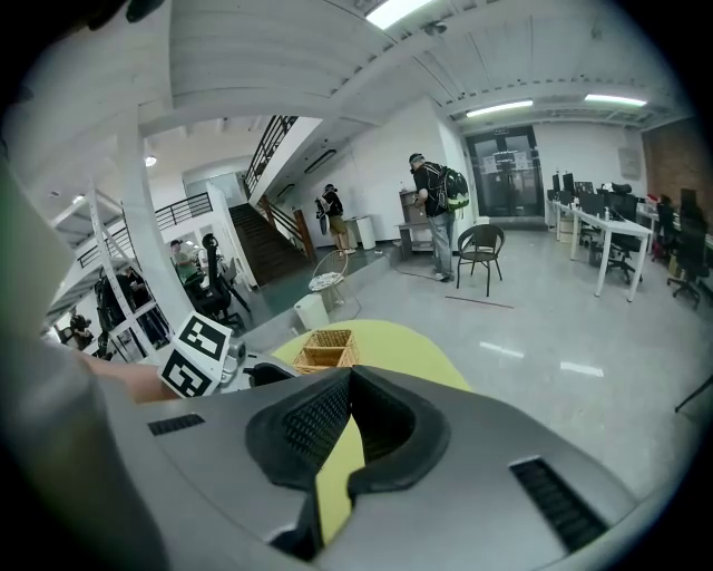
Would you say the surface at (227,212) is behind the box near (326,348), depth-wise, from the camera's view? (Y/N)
Y

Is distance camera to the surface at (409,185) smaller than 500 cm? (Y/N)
Y

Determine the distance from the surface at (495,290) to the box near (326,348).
207 cm

